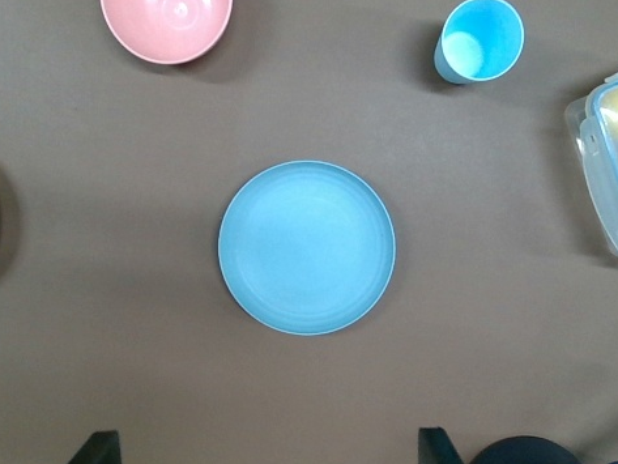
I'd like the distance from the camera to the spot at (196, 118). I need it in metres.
0.581 m from the camera.

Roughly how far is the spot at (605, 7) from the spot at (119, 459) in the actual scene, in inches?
Around 25.2 in, point to point.

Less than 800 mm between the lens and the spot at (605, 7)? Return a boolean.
true

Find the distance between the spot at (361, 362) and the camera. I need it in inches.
Roughly 23.9 in.

